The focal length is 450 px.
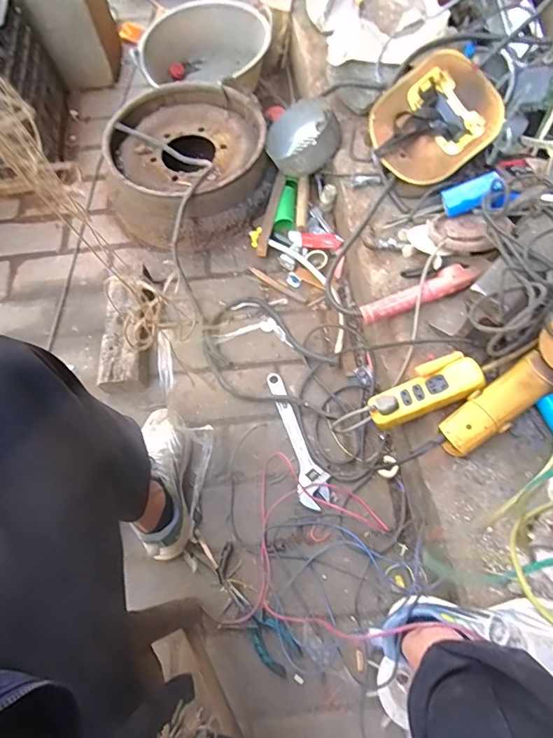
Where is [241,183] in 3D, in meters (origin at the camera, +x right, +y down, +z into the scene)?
(-0.083, -0.439, 1.055)

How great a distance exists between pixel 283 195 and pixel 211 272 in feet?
0.892

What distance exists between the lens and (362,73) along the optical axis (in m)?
1.013

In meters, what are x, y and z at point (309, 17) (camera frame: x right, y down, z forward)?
(0.095, -1.010, 1.283)

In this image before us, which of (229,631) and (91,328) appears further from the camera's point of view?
(91,328)

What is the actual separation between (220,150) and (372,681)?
3.899 feet

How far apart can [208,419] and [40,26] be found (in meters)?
1.240

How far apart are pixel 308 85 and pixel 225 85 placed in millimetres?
235

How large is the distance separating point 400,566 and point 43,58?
1.644 m

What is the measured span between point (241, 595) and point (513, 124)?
3.730ft

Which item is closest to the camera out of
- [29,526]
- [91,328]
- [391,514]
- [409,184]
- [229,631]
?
[29,526]

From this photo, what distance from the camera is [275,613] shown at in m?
0.769

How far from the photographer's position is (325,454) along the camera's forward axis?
0.901 meters

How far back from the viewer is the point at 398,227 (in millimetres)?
910

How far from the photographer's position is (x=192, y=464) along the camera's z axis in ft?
2.929

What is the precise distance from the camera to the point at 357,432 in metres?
0.908

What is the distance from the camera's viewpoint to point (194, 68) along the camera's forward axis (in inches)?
58.09

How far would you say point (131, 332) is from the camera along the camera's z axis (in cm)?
97.8

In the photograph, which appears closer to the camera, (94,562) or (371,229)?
(94,562)

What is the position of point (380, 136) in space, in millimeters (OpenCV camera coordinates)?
(211, -472, 906)

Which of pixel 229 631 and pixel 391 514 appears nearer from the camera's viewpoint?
pixel 229 631

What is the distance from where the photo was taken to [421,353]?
83.4cm

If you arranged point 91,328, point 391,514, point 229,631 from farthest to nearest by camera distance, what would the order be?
1. point 91,328
2. point 391,514
3. point 229,631
